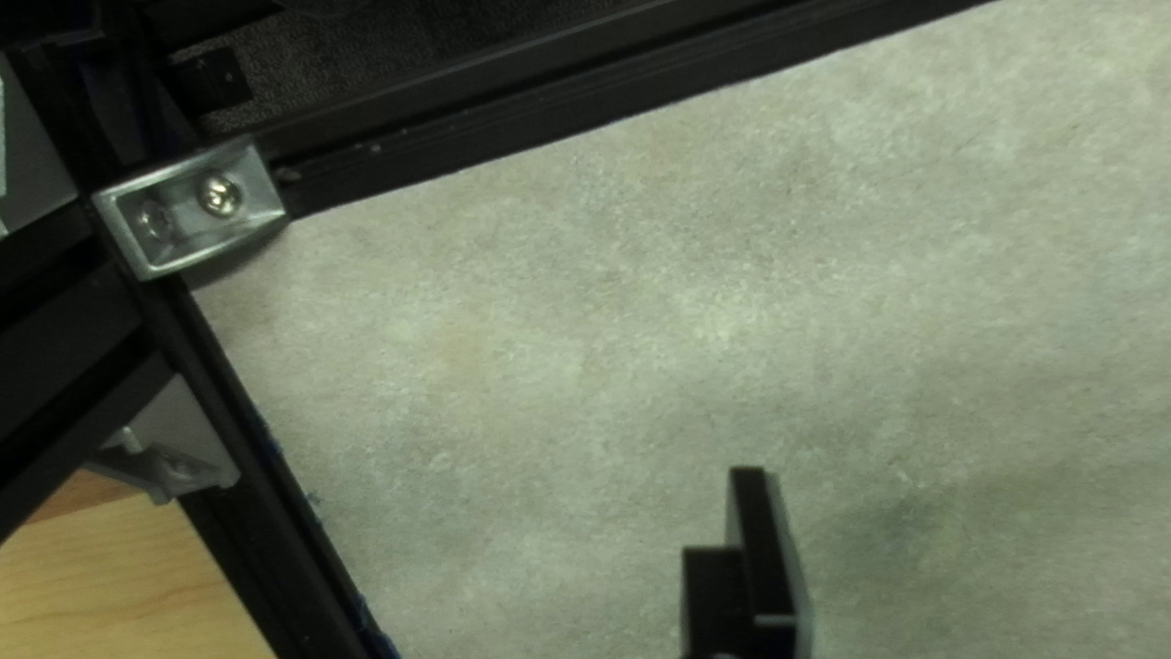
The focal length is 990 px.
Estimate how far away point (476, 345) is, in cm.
23.6
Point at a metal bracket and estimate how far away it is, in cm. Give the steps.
Position in the image: (189, 211)
Endpoints: (114, 240), (271, 176)
Size in the image = √((271 − 114)² + (240 − 176)²) = 170 px
Physical size ≈ 3.4 cm
Depth = focal length × physical size ÷ size in the image = 990 × 3.4 ÷ 170 = 19.8 cm
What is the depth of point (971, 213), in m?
0.223
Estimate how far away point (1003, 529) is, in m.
0.267
